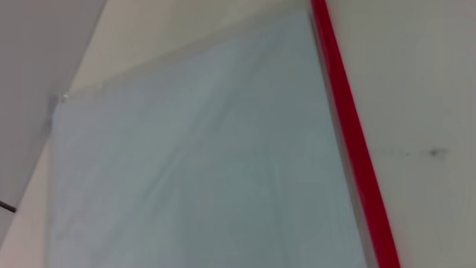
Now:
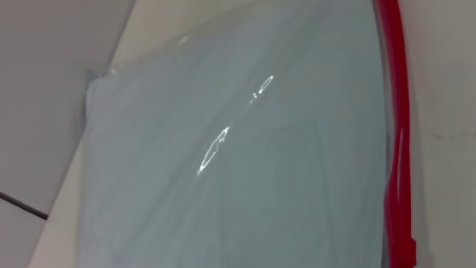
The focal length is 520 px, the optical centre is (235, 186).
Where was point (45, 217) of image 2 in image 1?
[14, 210]
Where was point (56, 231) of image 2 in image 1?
[24, 224]
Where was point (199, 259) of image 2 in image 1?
[154, 251]
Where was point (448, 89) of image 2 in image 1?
[363, 113]
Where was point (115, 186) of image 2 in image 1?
[79, 184]
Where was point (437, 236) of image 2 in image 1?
[347, 236]
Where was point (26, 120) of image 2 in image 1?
out of view
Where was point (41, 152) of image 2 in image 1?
[10, 152]
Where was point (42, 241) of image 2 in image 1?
[11, 232]
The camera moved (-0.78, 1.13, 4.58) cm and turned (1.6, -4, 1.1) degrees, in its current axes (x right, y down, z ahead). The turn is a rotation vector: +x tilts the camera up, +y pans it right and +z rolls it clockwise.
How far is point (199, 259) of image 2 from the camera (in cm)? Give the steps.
In image 1: (154, 251)
Lens distortion: small
Without the rotation = (154, 251) rotated by (-1.6, 4, -1.1) degrees = (192, 266)
Disparity in x = 192 − 199 = -7 px, too small to triangulate
Estimated depth ≈ 28.3 cm
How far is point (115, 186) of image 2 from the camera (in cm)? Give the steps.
In image 1: (79, 184)
Lens distortion: small
Without the rotation = (79, 184) rotated by (-1.6, 4, -1.1) degrees = (118, 201)
Disparity in y = 201 − 186 = 15 px
Pixels from centre = 201 − 186 = 15 px
Depth = (focal length × move down − pixels from centre × move ahead) / disparity = (520 × 1.13 − 15 × 4.58) / 15 = (587.6 − 68.7) / 15 = 518.9 / 15 = 34.6 cm
